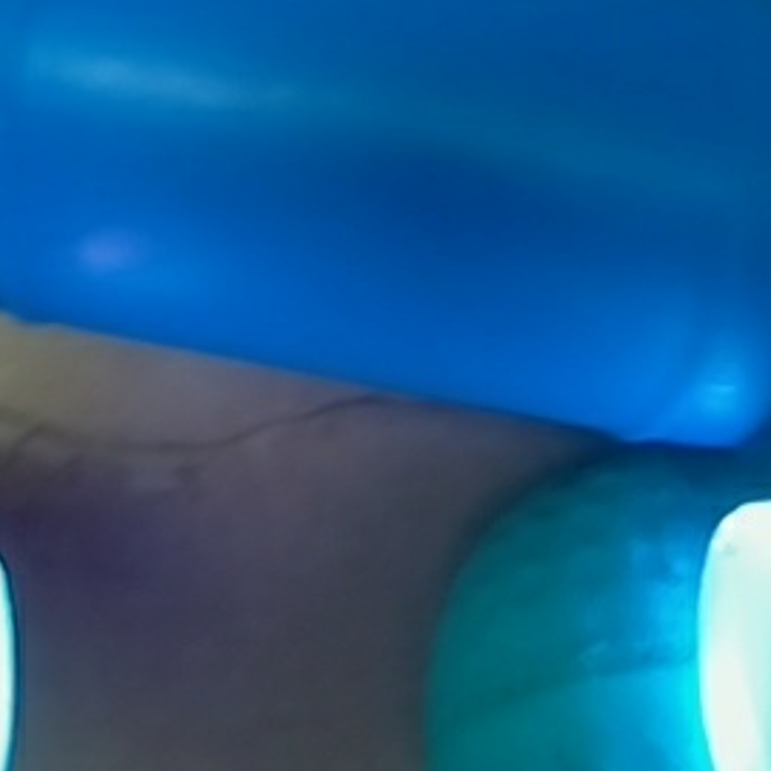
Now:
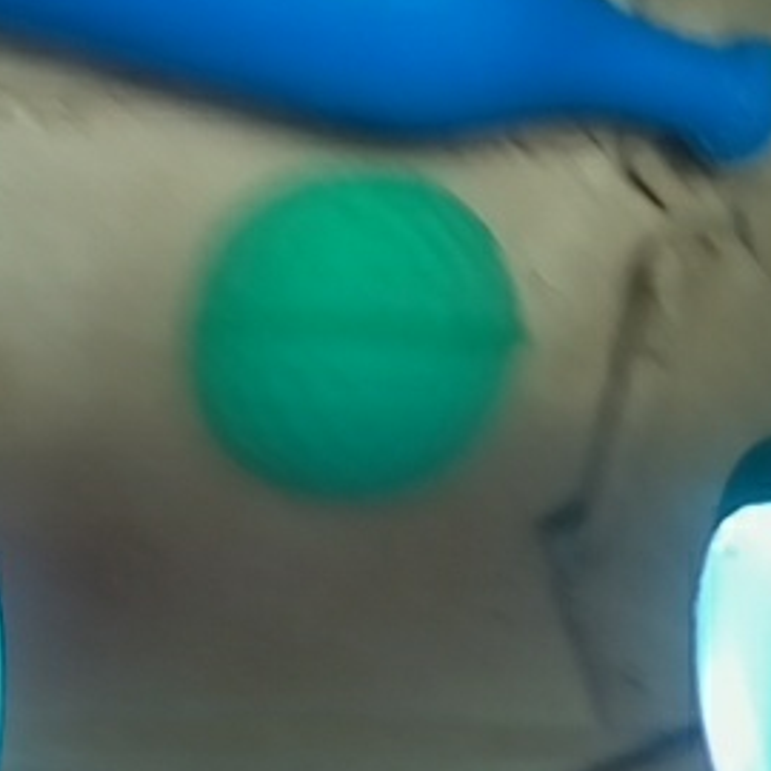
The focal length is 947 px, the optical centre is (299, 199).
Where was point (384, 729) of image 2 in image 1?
out of view
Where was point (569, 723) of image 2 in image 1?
out of view
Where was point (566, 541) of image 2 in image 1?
out of view
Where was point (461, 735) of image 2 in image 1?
out of view
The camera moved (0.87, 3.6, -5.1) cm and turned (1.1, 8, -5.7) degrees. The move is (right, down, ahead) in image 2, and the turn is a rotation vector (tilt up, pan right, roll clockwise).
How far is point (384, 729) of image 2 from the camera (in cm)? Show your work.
Same point in image 1: out of view, so can't triangulate
Depth by eye ≈ 13.5 cm
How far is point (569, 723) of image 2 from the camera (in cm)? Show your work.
Same point in image 1: out of view, so can't triangulate
Depth by eye ≈ 13.6 cm
